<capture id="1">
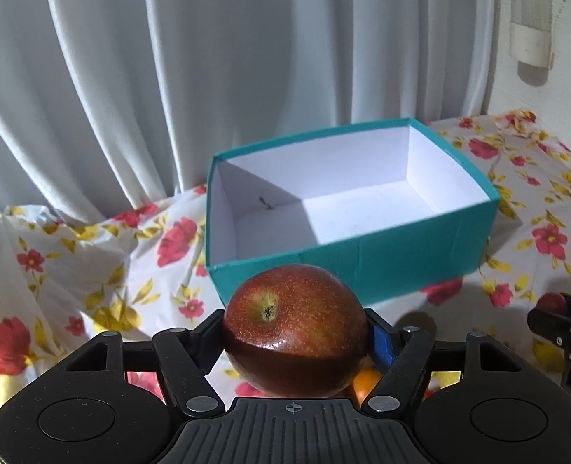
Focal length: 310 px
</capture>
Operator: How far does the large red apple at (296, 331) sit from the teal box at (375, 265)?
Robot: Roughly 182 mm in a straight line.
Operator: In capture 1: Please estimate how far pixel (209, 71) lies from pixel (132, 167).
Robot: Roughly 196 mm in a straight line.
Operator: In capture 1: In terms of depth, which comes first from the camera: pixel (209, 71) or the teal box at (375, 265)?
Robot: The teal box at (375, 265), I think.
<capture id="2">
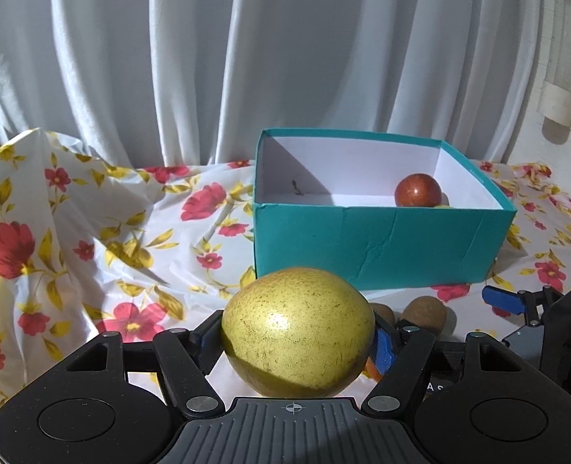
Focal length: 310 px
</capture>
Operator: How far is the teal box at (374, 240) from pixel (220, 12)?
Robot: About 418 mm apart.
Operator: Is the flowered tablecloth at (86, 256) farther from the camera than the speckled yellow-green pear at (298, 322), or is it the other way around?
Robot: It's the flowered tablecloth.
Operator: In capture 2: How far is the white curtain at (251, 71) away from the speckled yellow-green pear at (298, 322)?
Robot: roughly 463 mm
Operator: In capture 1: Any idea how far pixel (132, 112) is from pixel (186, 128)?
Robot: The distance is about 94 mm.
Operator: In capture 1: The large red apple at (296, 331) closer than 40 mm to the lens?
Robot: no
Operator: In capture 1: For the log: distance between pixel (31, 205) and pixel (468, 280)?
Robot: I'd say 688 mm.
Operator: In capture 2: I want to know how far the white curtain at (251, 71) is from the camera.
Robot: It's roughly 454 mm from the lens.
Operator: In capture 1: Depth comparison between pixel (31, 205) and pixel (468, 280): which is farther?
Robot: Pixel (31, 205) is the more distant one.
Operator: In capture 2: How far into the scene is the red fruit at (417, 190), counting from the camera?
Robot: Looks like 393 mm.
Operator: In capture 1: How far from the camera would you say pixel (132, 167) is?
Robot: About 453 mm from the camera.
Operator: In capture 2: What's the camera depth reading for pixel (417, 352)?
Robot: About 81 mm from the camera.
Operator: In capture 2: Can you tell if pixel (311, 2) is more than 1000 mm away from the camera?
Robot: no
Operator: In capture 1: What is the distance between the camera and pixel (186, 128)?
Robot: I'd estimate 451 mm.
